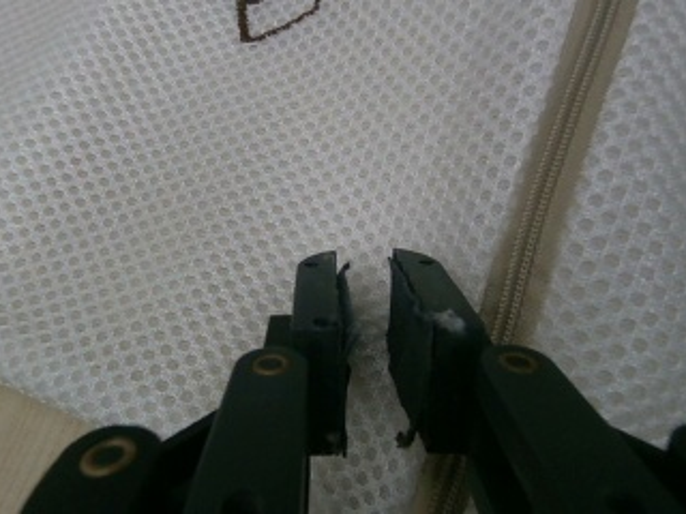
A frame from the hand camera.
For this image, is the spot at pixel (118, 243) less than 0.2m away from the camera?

yes

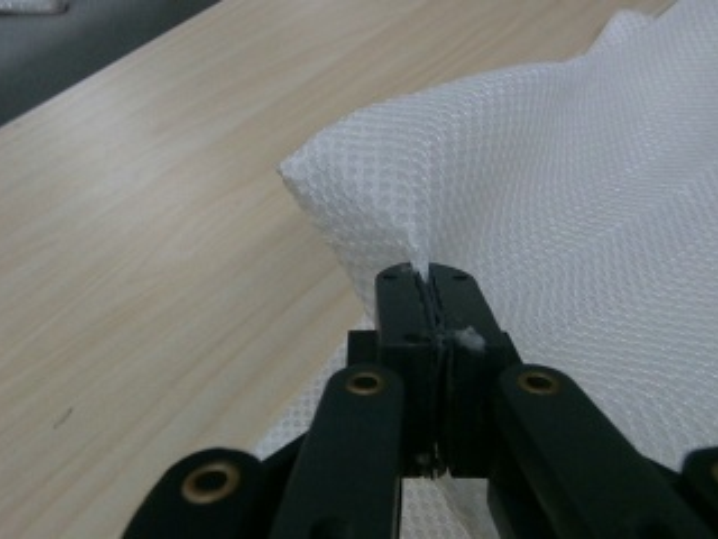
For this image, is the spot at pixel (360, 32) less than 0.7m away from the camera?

yes

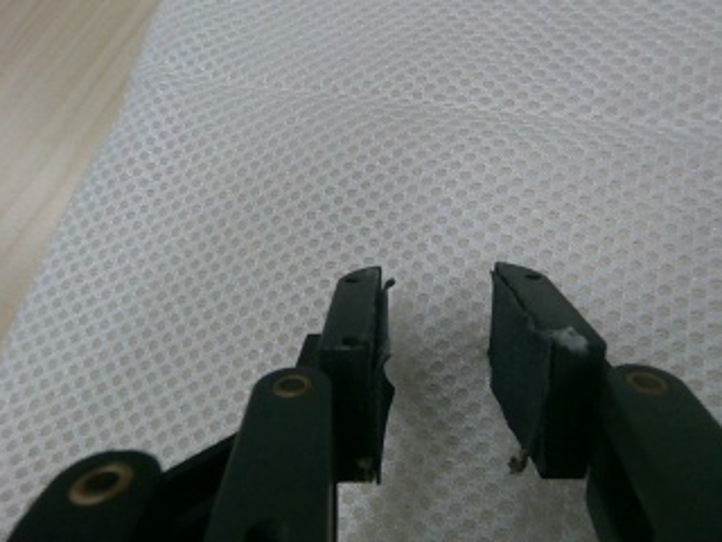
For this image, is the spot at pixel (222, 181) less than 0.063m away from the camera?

no

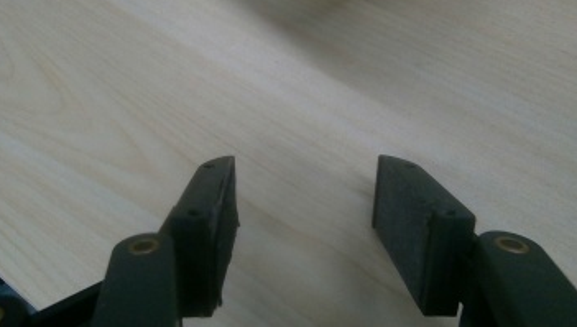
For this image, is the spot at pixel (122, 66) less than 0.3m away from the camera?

yes

